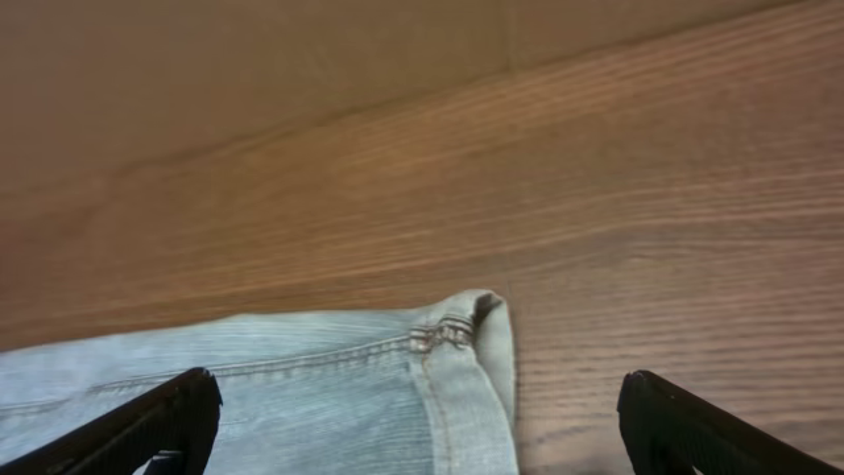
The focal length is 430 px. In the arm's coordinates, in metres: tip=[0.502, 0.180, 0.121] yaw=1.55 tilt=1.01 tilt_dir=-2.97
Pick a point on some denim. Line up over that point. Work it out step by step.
Denim: at (371, 391)
Where the gripper would land: (495, 447)
Offset right in the picture ≈ -0.067 m
Offset up in the picture ≈ 0.030 m
Picture right, in the arm's axes = (cos(yaw), sin(yaw)) = (cos(1.55), sin(1.55)) = (0.021, 1.000)
Picture up, in the arm's axes = (-sin(yaw), cos(yaw)) = (-1.000, 0.021)
Move = offset right * picture right + offset up * picture up = -0.067 * (0.021, 1.000) + 0.030 * (-1.000, 0.021) = (-0.031, -0.066) m
Goal = tip + move = (0.502, 0.180) + (-0.031, -0.066) = (0.471, 0.114) m
Distance to move = sqrt((-0.031)^2 + (-0.066)^2) = 0.073 m
Already lined up (within 0.02 m)? 0.073 >= 0.02, so no
